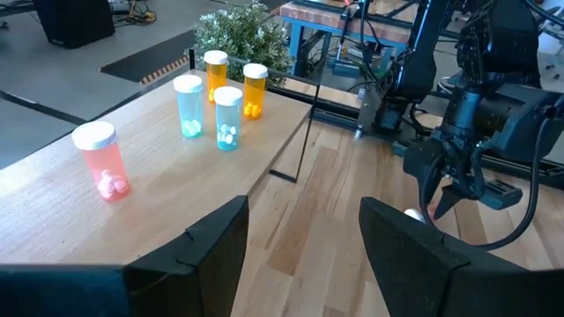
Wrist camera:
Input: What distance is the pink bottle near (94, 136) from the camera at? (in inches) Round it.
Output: 8 inches
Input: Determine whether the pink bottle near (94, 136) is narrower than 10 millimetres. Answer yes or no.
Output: no
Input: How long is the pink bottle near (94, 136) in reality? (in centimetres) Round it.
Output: 6 centimetres
